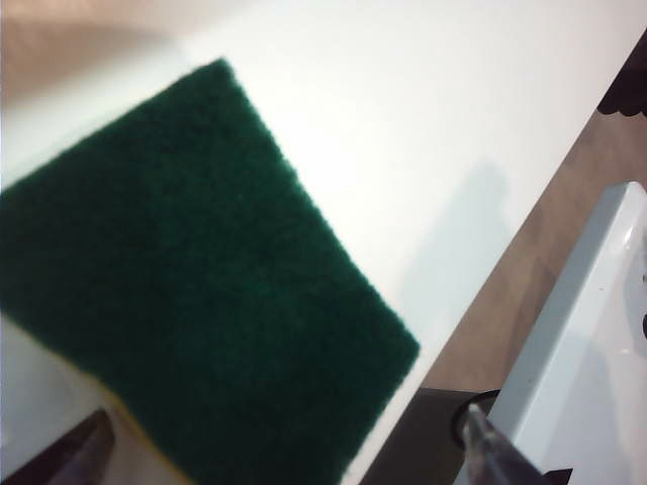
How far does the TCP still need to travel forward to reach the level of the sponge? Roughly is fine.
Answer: 19 mm
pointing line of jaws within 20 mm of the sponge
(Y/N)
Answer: N
